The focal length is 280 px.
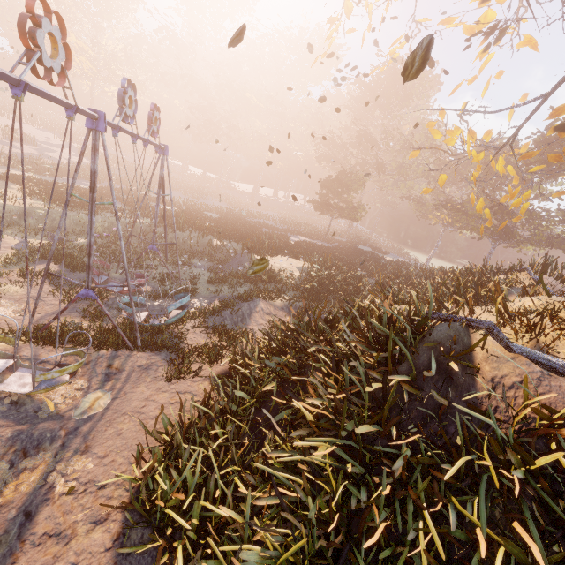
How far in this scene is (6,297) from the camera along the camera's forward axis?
9766mm

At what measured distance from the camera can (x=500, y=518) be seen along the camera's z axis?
3.33 meters

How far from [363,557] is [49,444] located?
19.4 feet

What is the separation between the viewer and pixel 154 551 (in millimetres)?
4297

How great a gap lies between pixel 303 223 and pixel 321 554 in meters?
46.8

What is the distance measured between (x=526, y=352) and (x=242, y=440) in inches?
212

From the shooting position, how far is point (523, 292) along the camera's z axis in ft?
32.4

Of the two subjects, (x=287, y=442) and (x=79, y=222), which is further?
(x=79, y=222)

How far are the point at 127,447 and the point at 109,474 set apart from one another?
0.59 m

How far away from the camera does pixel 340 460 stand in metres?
4.62

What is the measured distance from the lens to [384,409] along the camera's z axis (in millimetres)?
3998

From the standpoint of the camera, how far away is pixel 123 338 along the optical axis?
8359 mm

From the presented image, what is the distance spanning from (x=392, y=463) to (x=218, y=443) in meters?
3.60

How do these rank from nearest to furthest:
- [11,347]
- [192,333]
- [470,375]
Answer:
1. [470,375]
2. [11,347]
3. [192,333]

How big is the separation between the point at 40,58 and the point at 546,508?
30.8ft

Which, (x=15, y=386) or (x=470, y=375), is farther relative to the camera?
(x=15, y=386)

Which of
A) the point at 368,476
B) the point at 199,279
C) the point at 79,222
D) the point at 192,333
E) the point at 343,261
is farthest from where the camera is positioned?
the point at 343,261

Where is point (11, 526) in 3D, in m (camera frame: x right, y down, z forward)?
(-4.13, 3.72, 4.30)

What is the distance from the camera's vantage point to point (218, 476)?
4.90 meters

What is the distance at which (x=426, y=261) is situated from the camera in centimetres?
5025

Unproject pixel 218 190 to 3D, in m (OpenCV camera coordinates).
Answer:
(-13.27, -19.12, 58.56)

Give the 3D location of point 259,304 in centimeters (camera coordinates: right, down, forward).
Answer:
(-114, 106, 1379)
